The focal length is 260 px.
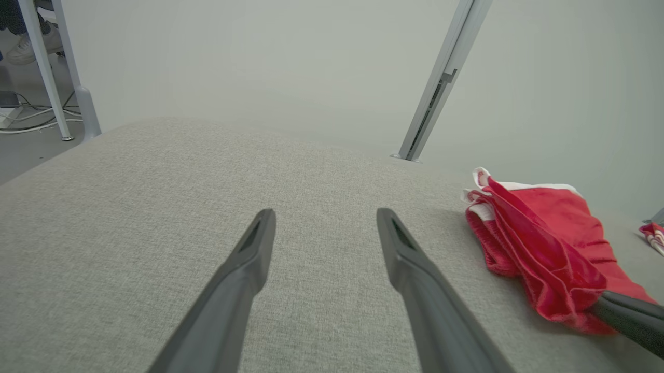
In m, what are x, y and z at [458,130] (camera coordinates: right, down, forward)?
(0.370, -0.143, 0.731)

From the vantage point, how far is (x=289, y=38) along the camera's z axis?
24.60 inches

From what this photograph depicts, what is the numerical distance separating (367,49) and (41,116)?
1419mm

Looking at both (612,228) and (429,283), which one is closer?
(429,283)

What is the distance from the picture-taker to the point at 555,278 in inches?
7.35

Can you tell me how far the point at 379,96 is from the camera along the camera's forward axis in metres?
0.692

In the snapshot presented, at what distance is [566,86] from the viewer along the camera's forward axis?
64.4 cm

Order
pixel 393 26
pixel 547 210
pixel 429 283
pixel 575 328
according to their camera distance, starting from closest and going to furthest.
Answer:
1. pixel 429 283
2. pixel 575 328
3. pixel 547 210
4. pixel 393 26

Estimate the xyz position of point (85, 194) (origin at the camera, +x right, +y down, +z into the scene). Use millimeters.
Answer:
(-221, 12, 226)

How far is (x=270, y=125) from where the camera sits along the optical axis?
0.748 m

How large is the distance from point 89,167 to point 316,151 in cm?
26.7

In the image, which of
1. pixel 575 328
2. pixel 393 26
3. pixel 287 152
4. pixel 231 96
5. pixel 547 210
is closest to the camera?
pixel 575 328

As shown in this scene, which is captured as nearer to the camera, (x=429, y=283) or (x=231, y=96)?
(x=429, y=283)

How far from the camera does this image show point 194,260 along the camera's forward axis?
18.6 cm

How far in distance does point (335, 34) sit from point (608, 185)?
0.982 metres

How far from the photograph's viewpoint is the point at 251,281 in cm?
7.8

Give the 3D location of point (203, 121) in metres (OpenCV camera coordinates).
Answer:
(-0.209, -0.097, 0.424)

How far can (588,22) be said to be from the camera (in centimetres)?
56.4

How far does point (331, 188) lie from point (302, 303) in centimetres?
14.6

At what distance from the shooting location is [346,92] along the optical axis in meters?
0.691

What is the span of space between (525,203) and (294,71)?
59.5 cm

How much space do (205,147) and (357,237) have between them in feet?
0.750

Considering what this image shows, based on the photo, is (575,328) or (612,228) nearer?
(575,328)
